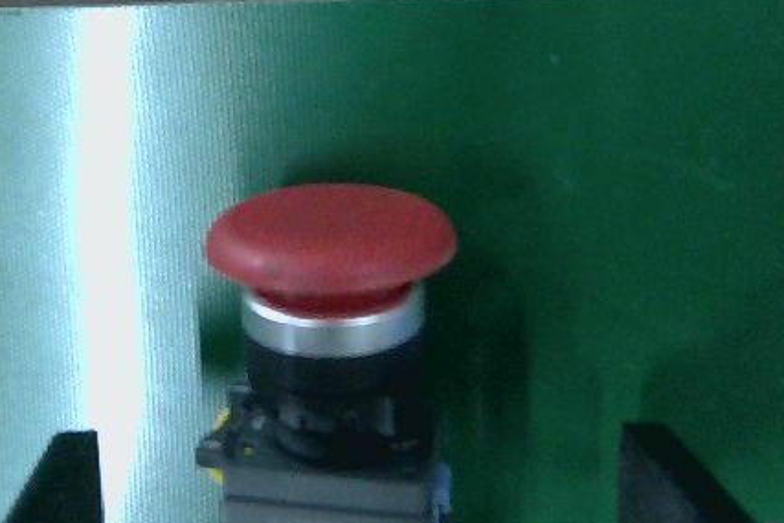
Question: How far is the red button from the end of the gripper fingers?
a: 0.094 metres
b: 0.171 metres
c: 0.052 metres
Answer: c

